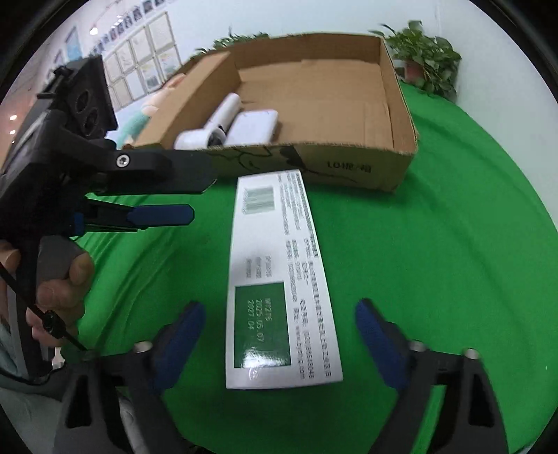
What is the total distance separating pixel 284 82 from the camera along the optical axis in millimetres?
346

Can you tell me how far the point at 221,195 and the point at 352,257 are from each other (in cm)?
17.6

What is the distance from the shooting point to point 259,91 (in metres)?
0.353

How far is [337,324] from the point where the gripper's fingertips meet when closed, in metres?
0.055

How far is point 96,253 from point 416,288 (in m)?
0.403

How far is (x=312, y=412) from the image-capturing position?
0.368ft

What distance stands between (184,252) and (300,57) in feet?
1.565

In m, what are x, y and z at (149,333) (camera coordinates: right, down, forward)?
(-0.122, 0.087, 0.163)

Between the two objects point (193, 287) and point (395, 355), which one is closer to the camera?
point (395, 355)

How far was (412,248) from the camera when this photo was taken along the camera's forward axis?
0.584ft

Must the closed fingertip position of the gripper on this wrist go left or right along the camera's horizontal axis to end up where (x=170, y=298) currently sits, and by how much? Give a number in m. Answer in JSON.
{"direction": "left", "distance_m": 0.106}

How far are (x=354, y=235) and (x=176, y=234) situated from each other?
0.650ft

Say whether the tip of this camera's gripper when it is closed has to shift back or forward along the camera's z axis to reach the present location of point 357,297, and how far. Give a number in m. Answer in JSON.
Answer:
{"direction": "forward", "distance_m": 0.031}

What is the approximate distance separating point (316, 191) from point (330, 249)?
0.270 feet

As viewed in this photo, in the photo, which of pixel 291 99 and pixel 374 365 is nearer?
pixel 374 365

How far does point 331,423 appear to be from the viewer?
10.4 cm

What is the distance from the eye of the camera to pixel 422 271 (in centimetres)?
16.2

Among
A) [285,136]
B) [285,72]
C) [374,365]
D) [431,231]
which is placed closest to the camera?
[374,365]

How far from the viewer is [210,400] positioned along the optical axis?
0.410 feet

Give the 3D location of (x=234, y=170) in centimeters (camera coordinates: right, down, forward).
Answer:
(-5.3, -8.6, 24.5)

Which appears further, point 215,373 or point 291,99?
point 291,99

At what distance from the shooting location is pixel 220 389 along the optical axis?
0.130 m

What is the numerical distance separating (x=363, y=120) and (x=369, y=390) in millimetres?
332

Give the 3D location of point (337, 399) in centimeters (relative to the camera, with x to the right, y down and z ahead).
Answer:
(4.1, 10.9, 11.5)

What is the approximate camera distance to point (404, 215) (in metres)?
0.203

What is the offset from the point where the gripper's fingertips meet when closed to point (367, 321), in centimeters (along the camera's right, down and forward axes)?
(4.4, 0.4, -3.3)

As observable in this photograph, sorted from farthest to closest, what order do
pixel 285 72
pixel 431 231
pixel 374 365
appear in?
pixel 285 72 → pixel 431 231 → pixel 374 365
